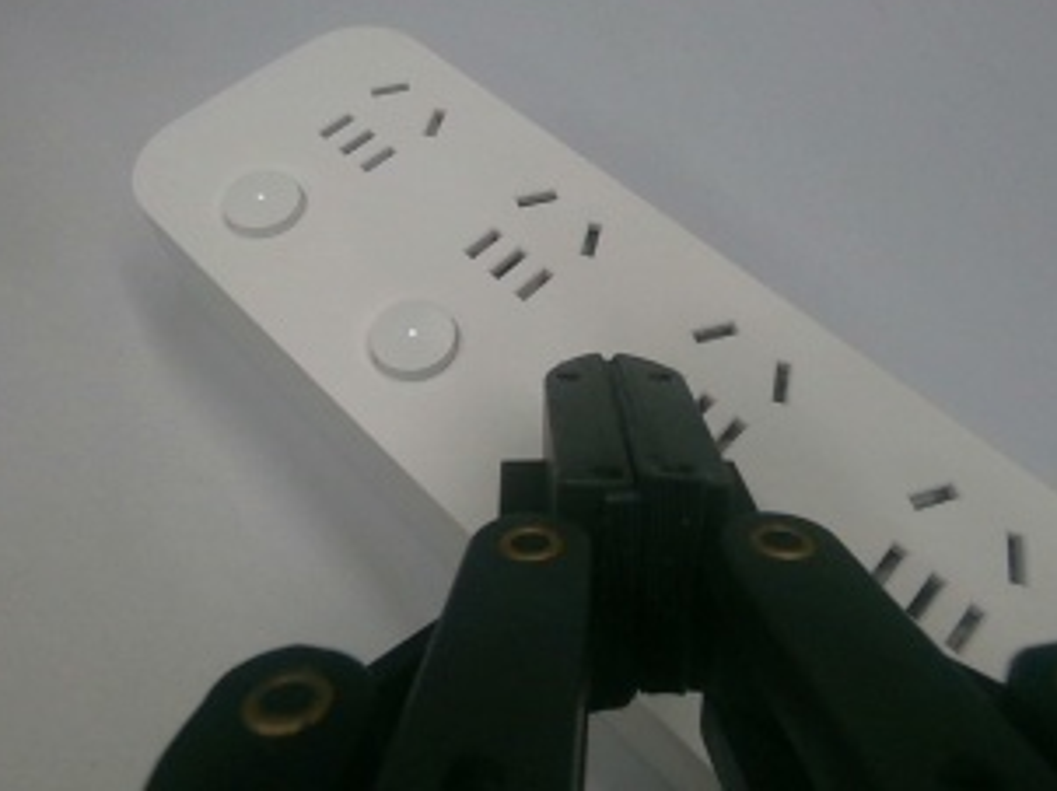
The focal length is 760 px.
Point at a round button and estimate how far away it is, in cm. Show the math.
Position in the image: (414, 330)
Edges: (369, 341), (456, 341)
Apparent span = 456 - 369 = 87 px
Actual span ≈ 1.4 cm
Distance from the camera = focal length * actual span / apparent span = 760 * 1.4 / 87 = 12.2 cm
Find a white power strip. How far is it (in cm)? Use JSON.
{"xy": [425, 257], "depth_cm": 13.6}
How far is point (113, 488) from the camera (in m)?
0.15
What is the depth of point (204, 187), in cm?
14.4
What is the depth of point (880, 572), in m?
0.11
